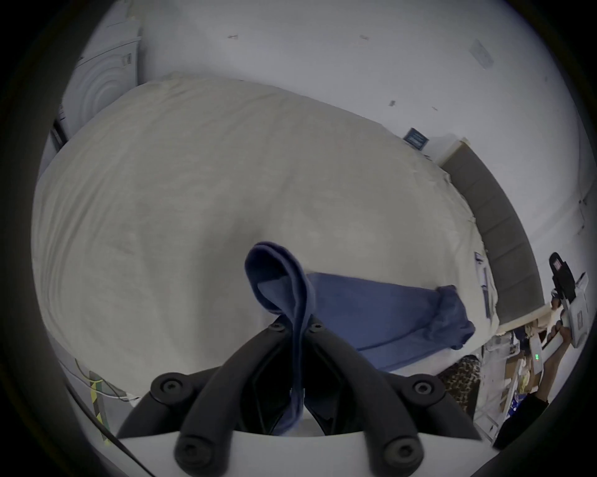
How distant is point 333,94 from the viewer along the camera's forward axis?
2.503 ft

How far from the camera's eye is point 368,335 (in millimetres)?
248

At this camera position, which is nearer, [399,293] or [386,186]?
[399,293]

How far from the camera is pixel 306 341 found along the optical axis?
81 millimetres

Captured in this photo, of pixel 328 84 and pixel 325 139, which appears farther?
pixel 328 84

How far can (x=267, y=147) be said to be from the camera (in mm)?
388

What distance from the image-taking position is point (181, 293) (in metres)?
0.201

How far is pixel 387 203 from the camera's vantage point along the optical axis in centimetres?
44.1

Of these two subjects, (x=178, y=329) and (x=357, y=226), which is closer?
(x=178, y=329)

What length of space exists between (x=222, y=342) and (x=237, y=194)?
0.792 feet

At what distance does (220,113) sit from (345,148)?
0.414 metres

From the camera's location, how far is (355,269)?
310 mm

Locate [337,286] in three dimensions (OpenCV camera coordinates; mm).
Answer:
(64, 78, 278)

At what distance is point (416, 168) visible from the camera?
677mm

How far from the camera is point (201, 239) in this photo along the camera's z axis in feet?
0.800

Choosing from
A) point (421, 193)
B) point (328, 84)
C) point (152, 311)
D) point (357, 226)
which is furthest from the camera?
point (328, 84)

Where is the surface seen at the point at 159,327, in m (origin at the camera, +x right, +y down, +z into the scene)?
(-0.188, 0.120, 0.168)

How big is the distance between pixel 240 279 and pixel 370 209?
0.330m

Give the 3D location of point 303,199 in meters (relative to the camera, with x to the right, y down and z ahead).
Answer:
(0.010, -0.079, 0.344)

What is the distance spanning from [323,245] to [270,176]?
0.175 metres

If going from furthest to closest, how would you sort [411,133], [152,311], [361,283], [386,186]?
1. [411,133]
2. [386,186]
3. [361,283]
4. [152,311]

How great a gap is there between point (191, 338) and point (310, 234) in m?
0.251

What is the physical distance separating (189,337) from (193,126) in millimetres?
487
